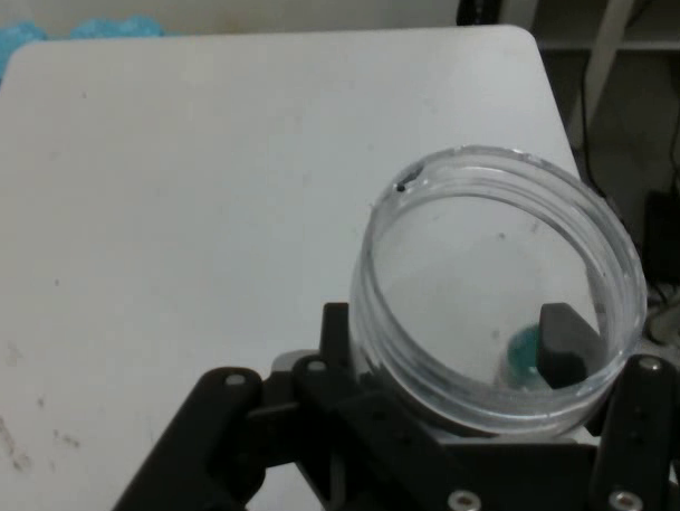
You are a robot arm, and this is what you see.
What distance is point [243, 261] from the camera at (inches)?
Looks like 23.8 inches.
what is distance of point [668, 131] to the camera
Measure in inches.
About 54.2 inches from the camera.
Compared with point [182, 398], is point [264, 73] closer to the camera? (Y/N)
N.
